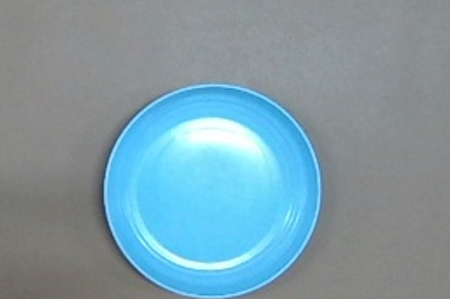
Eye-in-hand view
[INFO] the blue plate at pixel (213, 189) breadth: 20.0 cm
